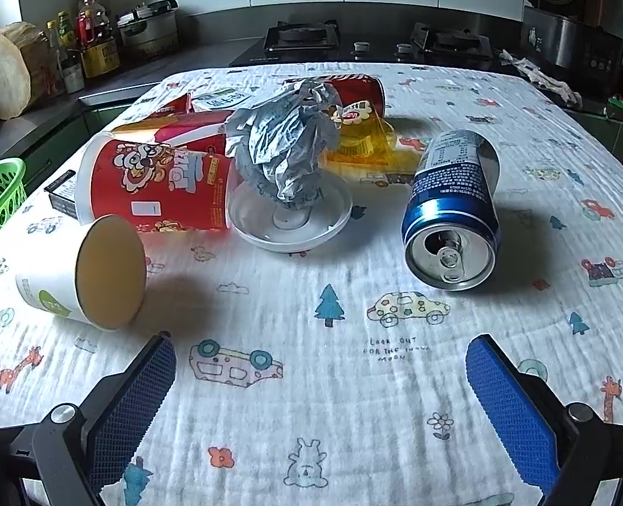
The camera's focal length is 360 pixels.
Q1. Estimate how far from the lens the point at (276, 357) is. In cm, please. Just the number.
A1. 19.4

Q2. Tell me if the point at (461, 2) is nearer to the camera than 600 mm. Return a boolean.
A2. False

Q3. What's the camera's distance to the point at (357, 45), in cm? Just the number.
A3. 76.2

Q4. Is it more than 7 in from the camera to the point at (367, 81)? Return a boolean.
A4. True

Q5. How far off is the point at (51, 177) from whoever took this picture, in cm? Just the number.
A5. 38.5

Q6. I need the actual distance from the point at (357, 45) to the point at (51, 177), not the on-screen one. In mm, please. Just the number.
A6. 721

